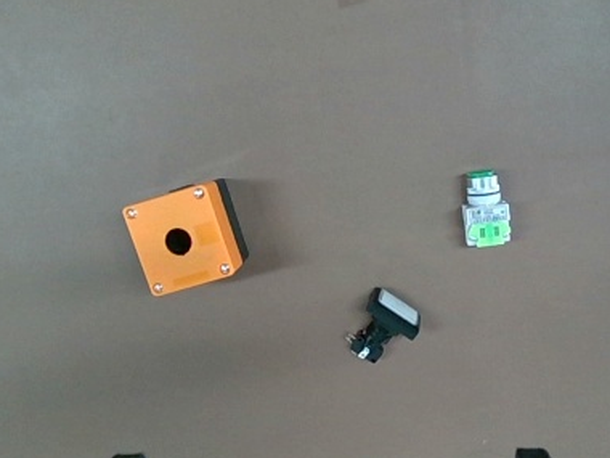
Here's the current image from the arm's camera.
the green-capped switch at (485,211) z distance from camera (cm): 51.4
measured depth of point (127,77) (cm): 55.3
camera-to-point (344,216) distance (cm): 55.3
